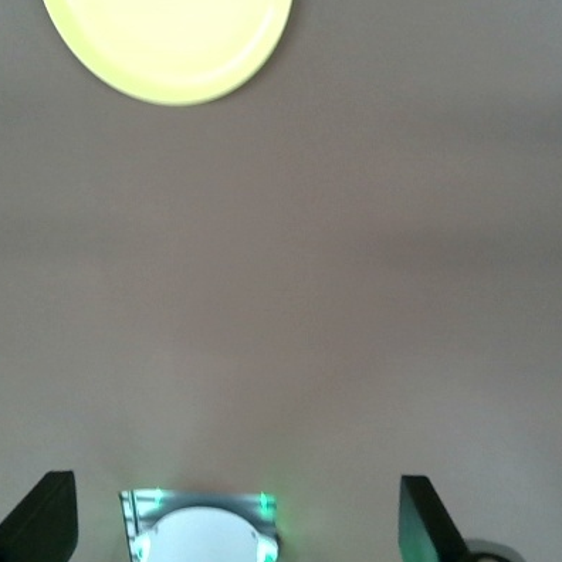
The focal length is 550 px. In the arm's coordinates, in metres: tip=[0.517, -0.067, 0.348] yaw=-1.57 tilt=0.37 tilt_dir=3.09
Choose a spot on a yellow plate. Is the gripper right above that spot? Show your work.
Yellow plate: at (171, 23)
Spot straight below the gripper: (270, 166)
Error right in the picture ≈ -0.075 m
Error up in the picture ≈ 0.113 m
Picture right, in the arm's axes = (cos(yaw), sin(yaw)) = (cos(-1.57), sin(-1.57)) = (0.001, -1.000)
Picture up, in the arm's axes = (-sin(yaw), cos(yaw)) = (1.000, 0.001)
Move = error right × picture right + error up × picture up = -0.075 × (0.001, -1.000) + 0.113 × (1.000, 0.001) = (0.113, 0.075) m
Goal = tip + move = (0.517, -0.067) + (0.113, 0.075) = (0.630, 0.008) m
Distance to move = √(0.113² + 0.075²) = 0.136 m
Lined up (within 0.02 m)? 0.136 ≥ 0.02, so no
